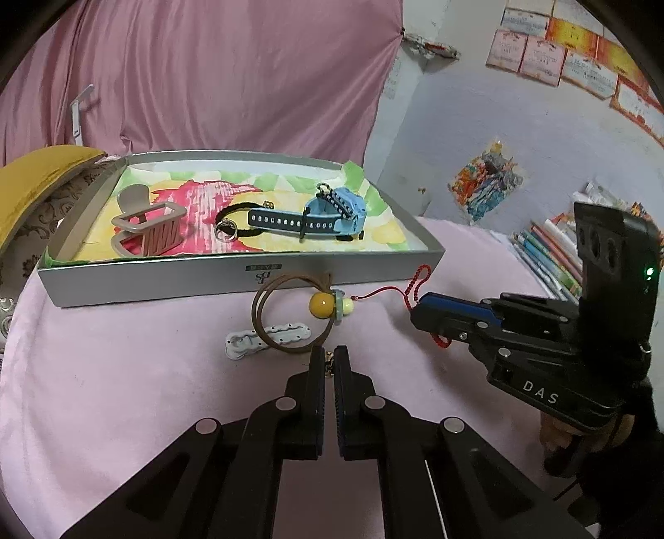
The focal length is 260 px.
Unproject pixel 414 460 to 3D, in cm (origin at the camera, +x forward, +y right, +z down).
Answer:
(5.1, 2.2, 4.3)

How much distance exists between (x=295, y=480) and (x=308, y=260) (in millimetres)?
130

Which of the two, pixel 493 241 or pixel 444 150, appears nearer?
pixel 493 241

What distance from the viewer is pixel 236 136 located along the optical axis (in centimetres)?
100.8

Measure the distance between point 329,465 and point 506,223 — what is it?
109.5 cm

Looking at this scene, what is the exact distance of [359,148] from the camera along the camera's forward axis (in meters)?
1.283

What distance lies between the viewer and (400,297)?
0.222 meters

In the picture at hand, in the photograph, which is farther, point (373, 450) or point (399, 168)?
point (399, 168)

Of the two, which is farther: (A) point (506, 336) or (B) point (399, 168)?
(B) point (399, 168)

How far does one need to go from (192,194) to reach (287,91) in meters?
1.051

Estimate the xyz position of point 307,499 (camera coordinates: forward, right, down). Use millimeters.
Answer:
(90, -10, 100)

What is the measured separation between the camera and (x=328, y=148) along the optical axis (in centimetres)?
121.7

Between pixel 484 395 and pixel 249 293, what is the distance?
0.200 metres

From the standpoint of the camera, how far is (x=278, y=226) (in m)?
0.218

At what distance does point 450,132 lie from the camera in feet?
3.257

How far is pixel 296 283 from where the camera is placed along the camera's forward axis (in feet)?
0.594

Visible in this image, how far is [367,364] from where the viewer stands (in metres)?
0.160
